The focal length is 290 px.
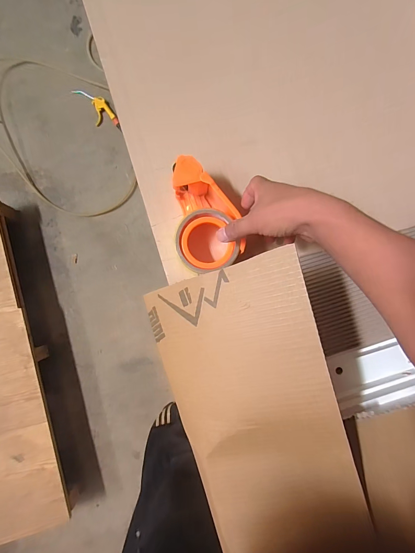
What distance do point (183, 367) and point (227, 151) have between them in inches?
12.96

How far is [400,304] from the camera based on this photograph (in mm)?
234

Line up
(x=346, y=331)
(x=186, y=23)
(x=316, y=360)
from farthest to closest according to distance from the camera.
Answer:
(x=186, y=23)
(x=346, y=331)
(x=316, y=360)

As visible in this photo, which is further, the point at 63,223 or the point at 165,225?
the point at 63,223

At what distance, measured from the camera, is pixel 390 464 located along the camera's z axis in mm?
329

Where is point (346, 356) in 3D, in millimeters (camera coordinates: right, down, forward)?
(193, 111, 404)

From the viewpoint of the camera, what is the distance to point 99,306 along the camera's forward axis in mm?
1179

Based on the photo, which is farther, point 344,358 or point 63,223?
point 63,223

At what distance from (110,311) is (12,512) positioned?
2.350 feet

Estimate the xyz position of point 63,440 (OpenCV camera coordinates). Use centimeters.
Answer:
(-53.9, 61.5, 108.8)

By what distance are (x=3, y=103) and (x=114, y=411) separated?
4.342 feet

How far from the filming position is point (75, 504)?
1.064 metres

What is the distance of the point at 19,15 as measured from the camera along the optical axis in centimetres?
124.1

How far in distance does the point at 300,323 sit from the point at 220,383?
113mm

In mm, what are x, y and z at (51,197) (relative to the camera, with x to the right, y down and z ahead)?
(-631, -320, 1177)

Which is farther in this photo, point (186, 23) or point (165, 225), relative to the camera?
point (186, 23)

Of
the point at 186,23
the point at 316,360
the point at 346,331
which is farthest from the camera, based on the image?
the point at 186,23

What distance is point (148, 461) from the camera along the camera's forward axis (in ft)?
2.726

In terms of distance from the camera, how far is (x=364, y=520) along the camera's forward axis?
1.029 feet

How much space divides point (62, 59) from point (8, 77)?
235 millimetres

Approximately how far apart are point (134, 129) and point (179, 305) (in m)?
0.277

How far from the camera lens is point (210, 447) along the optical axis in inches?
13.21

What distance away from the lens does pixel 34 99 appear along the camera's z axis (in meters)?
1.217
